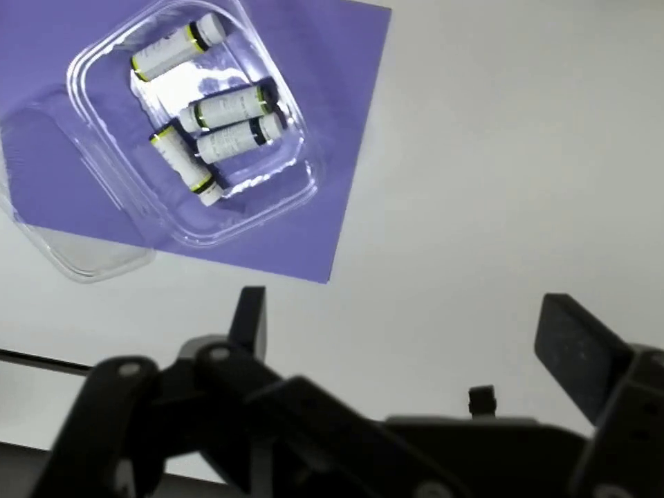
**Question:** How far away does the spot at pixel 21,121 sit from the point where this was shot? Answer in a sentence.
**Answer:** The spot at pixel 21,121 appears at a camera distance of 453 millimeters.

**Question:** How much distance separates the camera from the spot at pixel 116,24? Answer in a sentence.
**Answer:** Judging by eye, the spot at pixel 116,24 is 411 millimeters from the camera.

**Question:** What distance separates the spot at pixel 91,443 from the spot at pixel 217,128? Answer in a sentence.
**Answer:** Going straight from the spot at pixel 91,443 to the spot at pixel 217,128 covers 380 millimeters.

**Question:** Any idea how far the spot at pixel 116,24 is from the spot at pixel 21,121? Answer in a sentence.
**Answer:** The estimated distance from the spot at pixel 21,121 to the spot at pixel 116,24 is 134 millimeters.

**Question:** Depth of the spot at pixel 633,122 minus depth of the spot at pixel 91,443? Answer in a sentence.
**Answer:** How much farther the spot at pixel 633,122 is than the spot at pixel 91,443 from the camera: 357 millimeters.

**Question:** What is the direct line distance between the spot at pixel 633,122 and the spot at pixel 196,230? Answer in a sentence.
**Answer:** The spot at pixel 633,122 and the spot at pixel 196,230 are 405 millimeters apart.

